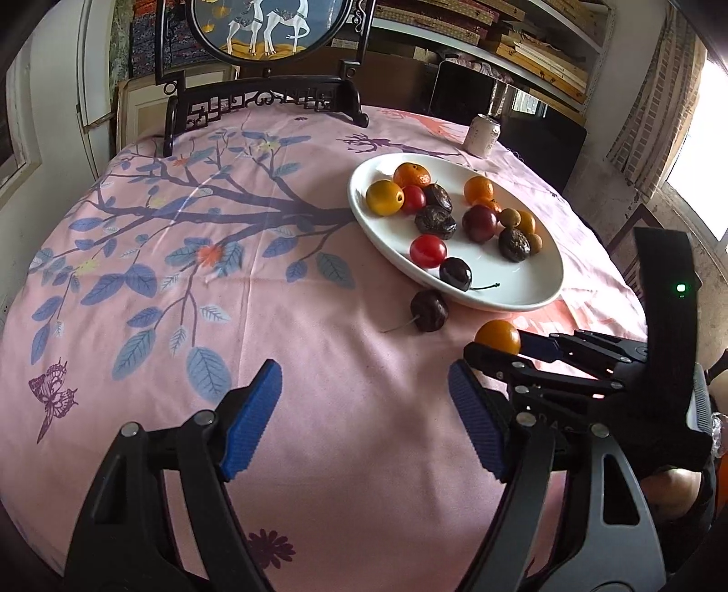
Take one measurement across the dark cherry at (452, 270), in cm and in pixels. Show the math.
True size ≈ 2.9 cm
Opposite edges: (440, 264), (472, 280)
Size in pixels = sqrt((472 - 440)^2 + (280 - 264)^2) = 36 px
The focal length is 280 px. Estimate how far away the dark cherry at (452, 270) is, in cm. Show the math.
Depth = focal length * true size / size in pixels = 280 * 2.9 / 36 = 22.6 cm
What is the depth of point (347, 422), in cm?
15.3
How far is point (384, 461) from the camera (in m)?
0.141
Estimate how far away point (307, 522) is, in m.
0.109
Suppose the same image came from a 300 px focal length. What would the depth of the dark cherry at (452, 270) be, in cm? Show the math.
Depth = focal length * true size / size in pixels = 300 * 2.9 / 36 = 24.2 cm
